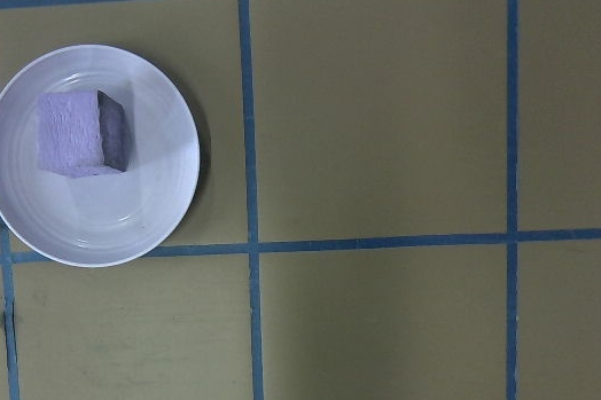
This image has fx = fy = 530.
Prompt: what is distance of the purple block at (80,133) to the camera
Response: 0.444 meters

